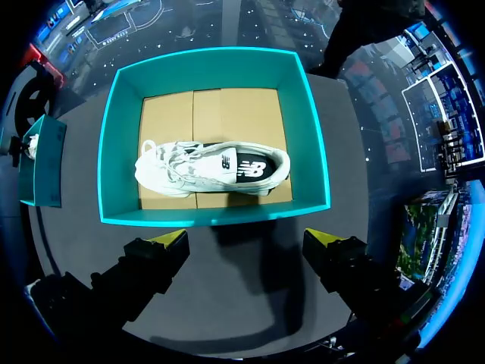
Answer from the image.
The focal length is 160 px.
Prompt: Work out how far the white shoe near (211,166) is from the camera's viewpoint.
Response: Approximately 24.0 cm.

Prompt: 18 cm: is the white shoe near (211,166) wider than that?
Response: No.

